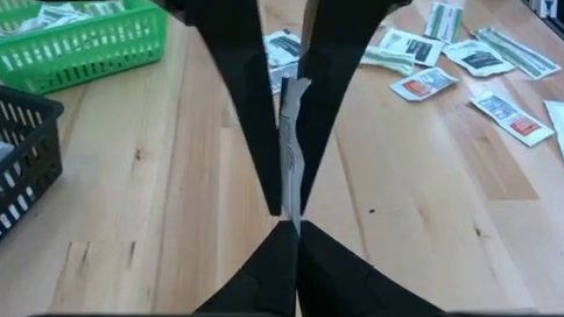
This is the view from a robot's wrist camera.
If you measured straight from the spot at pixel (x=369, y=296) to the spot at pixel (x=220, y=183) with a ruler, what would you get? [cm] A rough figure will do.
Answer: About 20 cm apart.
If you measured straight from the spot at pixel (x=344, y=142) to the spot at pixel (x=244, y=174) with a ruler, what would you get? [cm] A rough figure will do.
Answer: About 8 cm apart.
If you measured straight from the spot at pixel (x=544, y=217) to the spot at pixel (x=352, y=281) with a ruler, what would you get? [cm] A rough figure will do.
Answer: About 25 cm apart.
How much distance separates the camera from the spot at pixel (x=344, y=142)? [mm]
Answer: Roughly 292 mm from the viewpoint.
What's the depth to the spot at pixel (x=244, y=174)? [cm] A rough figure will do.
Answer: Depth: 26 cm.
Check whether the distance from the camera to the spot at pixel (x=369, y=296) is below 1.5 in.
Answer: no
